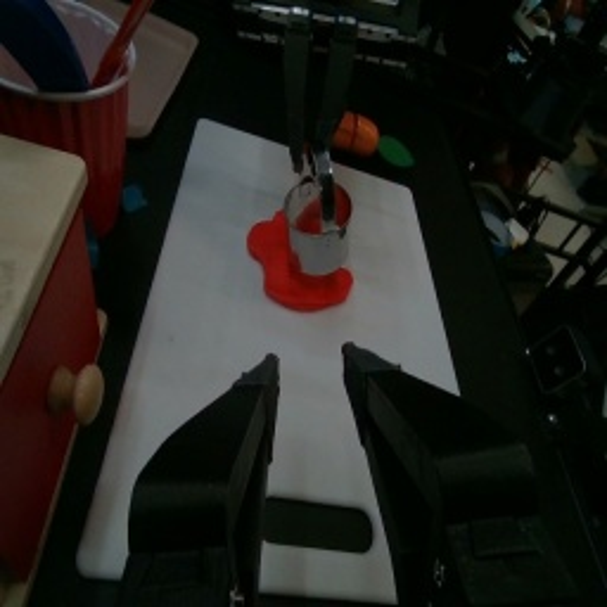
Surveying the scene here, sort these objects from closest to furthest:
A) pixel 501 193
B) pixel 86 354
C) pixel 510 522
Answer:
1. pixel 510 522
2. pixel 86 354
3. pixel 501 193

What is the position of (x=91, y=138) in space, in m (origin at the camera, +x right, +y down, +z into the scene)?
(-0.138, -0.081, 0.239)

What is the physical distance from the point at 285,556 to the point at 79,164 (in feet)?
0.66

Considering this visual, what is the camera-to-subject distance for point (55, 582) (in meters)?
0.19

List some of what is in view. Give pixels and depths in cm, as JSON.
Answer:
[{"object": "cutter", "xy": [318, 226], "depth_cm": 29.7}, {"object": "dough", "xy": [304, 280], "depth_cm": 32.9}, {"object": "white cutting board", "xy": [205, 352], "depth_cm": 27.5}]

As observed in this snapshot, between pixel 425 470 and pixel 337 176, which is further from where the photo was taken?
pixel 337 176

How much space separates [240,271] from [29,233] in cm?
17.7

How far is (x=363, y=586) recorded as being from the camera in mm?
226

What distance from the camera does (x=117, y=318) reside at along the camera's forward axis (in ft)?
0.88

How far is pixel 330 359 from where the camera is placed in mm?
305

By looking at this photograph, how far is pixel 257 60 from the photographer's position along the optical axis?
536mm

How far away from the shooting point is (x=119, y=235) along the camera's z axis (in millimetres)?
308

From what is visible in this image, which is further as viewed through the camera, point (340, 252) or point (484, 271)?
point (484, 271)

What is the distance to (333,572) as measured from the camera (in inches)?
8.87

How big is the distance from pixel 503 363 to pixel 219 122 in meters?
0.37

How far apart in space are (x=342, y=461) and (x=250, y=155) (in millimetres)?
272

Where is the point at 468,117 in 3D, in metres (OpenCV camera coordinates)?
(0.299, -0.254, 0.665)

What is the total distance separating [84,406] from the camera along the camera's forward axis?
0.591 feet
